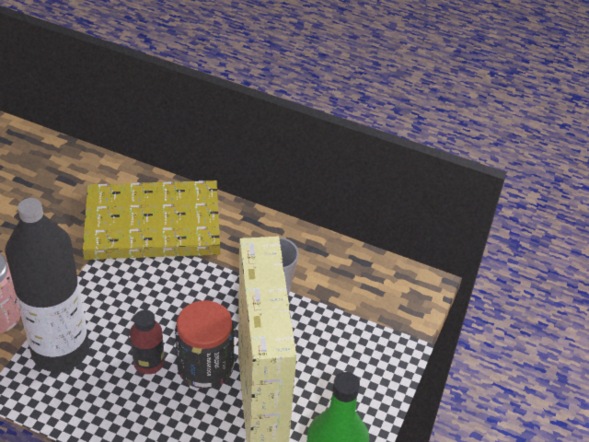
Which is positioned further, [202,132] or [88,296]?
[202,132]

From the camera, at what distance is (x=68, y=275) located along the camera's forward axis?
1310 mm

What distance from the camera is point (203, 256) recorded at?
1608mm

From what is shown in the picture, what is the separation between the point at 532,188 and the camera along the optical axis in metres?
3.145

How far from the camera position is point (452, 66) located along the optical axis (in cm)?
358.2

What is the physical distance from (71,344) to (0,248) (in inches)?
11.44

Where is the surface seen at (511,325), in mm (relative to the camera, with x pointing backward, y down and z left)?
(-2744, 300, -623)

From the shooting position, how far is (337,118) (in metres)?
1.682

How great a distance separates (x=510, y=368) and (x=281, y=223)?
1.219 m

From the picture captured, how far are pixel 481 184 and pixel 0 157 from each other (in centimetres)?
86.9

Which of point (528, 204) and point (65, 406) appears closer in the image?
point (65, 406)

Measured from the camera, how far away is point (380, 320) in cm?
153.2

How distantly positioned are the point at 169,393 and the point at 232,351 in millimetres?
115

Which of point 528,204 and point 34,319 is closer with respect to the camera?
point 34,319

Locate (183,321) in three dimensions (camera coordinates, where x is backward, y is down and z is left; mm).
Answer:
(-1367, 144, 159)

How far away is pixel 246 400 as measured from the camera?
131.9 centimetres

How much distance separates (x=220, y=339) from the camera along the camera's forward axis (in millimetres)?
1351

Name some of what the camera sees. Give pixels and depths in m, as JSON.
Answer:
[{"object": "bottle", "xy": [146, 343], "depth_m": 1.384}]
